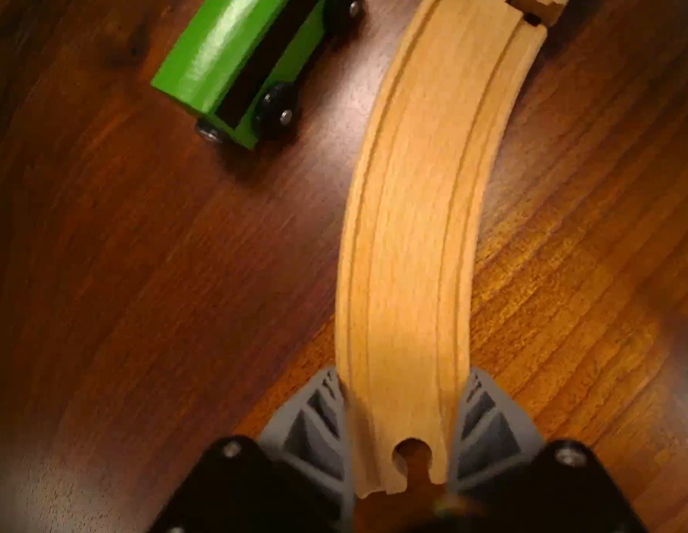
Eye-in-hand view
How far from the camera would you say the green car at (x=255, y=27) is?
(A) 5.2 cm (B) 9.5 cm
B
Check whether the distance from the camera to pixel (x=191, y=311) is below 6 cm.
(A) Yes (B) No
B
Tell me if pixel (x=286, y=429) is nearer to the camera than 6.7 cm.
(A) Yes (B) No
B
